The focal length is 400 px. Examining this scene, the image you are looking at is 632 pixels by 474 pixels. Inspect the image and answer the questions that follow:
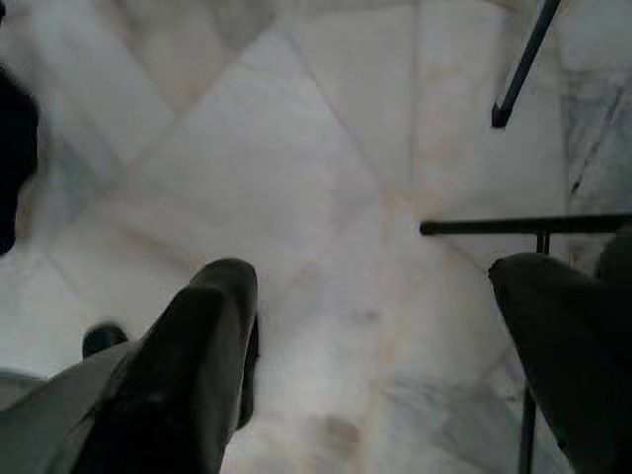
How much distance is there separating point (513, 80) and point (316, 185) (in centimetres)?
35.0

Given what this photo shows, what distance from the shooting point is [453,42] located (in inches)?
24.65

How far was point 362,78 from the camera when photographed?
0.62 meters

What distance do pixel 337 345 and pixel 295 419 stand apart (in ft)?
0.43

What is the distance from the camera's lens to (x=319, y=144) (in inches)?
24.57

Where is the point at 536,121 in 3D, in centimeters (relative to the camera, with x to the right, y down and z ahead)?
(35.4, -17.4, 63.3)

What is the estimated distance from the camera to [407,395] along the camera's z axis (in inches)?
24.38

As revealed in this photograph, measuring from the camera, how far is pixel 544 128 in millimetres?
635

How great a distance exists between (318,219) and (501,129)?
32.4 cm

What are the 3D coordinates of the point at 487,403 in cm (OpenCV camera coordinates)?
(27.1, 27.1, 62.3)

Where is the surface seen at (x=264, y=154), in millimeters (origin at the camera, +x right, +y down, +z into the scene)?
(-79, -120, 622)

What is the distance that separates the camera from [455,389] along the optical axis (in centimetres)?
62.0

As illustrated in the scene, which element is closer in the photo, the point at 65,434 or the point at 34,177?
the point at 65,434

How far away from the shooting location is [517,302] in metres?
0.09

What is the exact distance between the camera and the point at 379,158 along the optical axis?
62.7 centimetres

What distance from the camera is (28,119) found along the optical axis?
60.4cm

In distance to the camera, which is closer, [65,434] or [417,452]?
[65,434]

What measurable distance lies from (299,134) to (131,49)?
0.29 meters

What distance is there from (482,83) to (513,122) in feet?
0.26

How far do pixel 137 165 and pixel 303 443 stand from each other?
0.51 meters
